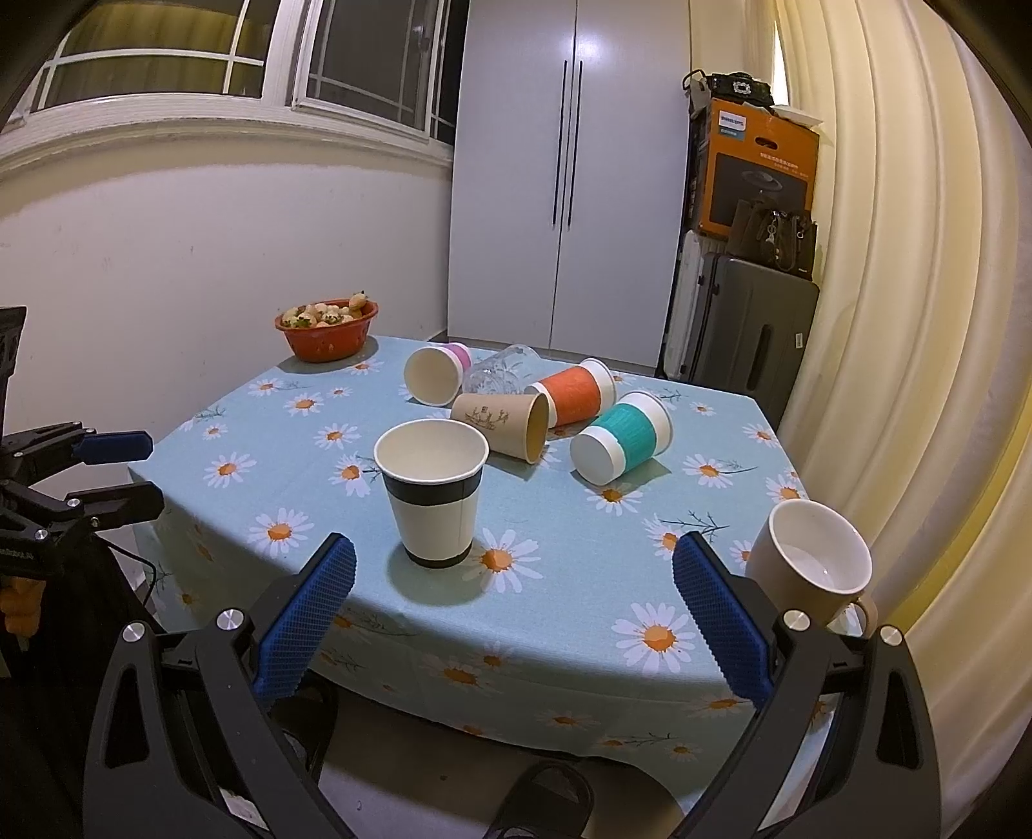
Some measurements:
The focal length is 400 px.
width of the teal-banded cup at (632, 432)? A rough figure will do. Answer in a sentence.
A grasp on the teal-banded cup at (632, 432) requires a jaw opening of about 60mm.
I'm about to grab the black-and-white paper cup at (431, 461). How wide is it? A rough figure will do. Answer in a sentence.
A grasp on the black-and-white paper cup at (431, 461) requires a jaw opening of about 60mm.
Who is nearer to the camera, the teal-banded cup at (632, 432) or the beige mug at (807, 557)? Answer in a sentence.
Of the teal-banded cup at (632, 432) and the beige mug at (807, 557), the camera is closer to the beige mug.
